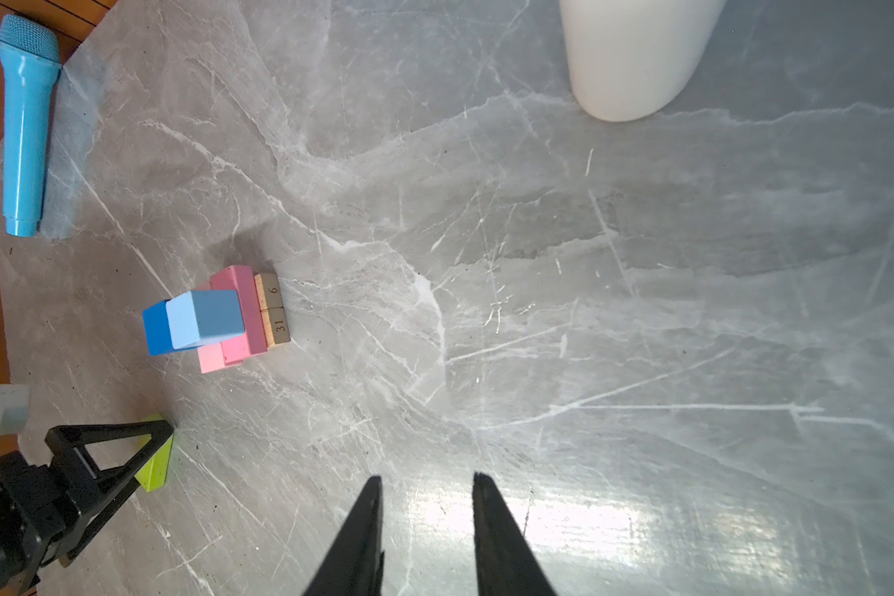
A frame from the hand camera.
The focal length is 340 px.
Determine the left-right offset of the light-blue cube seen at x=203, y=312 from the fingertips. In m, please. Digits only. Count right as positive. -0.137
camera to the light-blue cube seen at x=203, y=312 distance pls
In m, please. Digits only. 0.213
